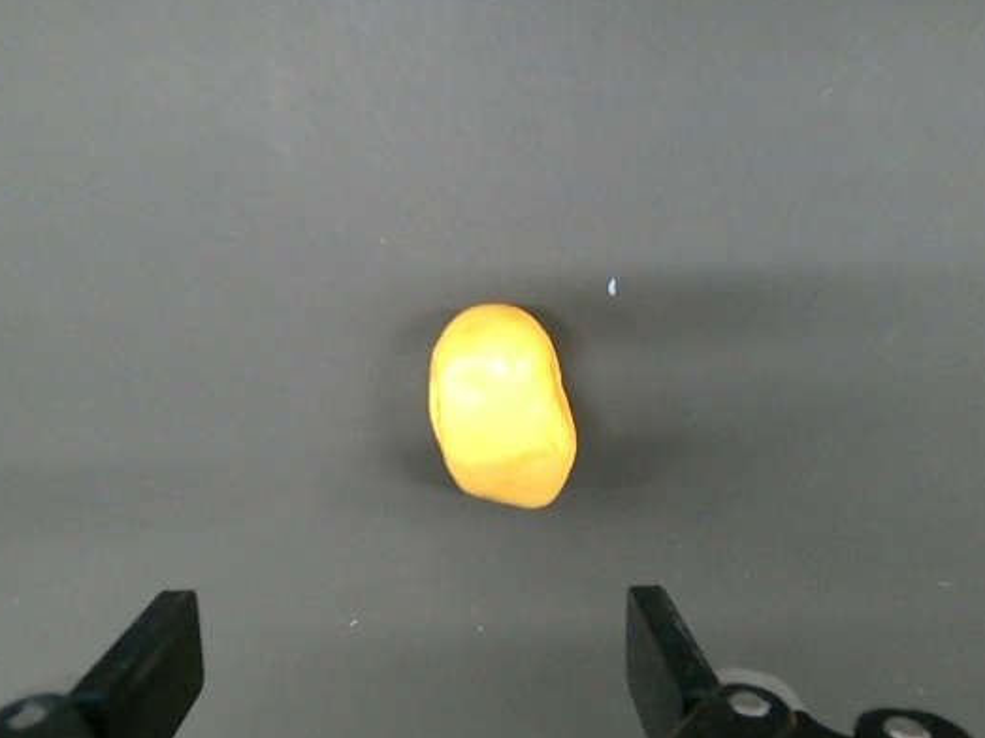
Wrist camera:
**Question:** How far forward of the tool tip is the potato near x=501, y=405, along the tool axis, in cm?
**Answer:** 13.3

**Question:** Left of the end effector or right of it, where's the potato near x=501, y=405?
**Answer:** right

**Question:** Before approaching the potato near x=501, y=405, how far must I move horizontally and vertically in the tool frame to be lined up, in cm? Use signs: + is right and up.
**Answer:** (2.6, 3.2)

